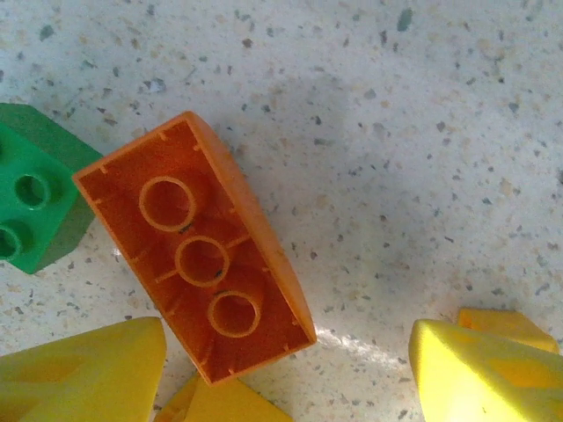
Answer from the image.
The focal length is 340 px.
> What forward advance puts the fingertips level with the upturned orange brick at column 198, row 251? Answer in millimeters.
About 7 millimeters
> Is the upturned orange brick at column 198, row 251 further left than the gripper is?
Yes
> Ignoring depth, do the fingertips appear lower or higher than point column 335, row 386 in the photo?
Higher
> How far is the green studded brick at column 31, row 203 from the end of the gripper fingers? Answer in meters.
About 0.071 meters
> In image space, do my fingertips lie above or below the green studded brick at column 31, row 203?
Below
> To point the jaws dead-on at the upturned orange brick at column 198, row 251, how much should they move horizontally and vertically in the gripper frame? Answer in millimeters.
Left: 23 millimeters and up: 22 millimeters
